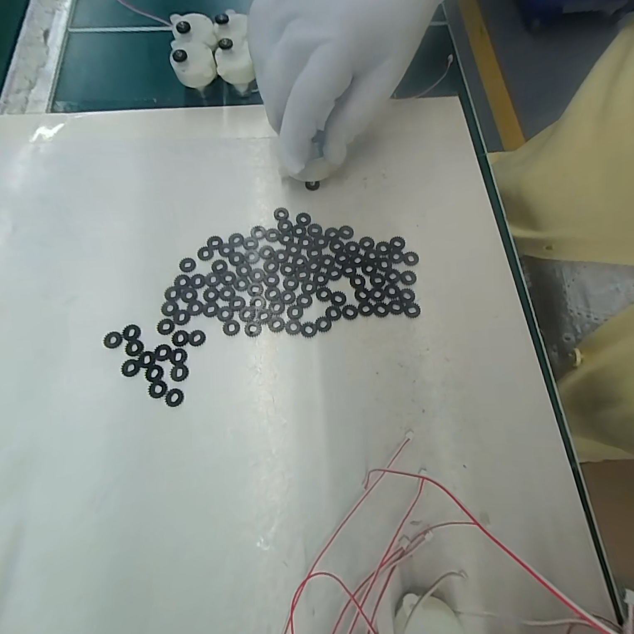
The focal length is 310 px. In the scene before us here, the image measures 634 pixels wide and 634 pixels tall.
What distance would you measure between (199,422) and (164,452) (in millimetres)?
24

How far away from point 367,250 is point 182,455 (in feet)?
0.57

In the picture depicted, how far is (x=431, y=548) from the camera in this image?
0.17m

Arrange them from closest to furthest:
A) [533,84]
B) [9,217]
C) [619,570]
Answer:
[9,217], [619,570], [533,84]

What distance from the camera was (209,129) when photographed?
0.25 metres

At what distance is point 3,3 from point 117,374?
68.17 inches

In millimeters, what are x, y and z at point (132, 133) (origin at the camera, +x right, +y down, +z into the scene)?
(-147, -146, 249)

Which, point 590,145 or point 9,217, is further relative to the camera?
point 9,217

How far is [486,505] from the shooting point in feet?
0.57

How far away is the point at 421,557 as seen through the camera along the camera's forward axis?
6.51 inches

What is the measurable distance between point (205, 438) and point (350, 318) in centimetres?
11.5

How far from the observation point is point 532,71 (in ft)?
4.94

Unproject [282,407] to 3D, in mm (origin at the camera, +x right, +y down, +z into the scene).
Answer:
(-21, 55, 189)

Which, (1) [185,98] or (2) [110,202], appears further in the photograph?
(1) [185,98]

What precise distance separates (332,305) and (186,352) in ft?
0.32

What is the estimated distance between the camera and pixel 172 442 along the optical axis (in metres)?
0.18

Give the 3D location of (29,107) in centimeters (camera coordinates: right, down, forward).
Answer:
(-23.1, -16.9, 25.2)

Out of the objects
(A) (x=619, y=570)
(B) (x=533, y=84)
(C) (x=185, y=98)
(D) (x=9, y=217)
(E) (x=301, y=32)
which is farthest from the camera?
(B) (x=533, y=84)

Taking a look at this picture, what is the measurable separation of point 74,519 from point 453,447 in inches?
8.43

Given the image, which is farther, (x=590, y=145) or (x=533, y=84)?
(x=533, y=84)

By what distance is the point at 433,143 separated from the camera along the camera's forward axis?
0.840 ft

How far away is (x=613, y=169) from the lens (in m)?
0.18

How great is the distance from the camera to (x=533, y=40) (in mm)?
1395
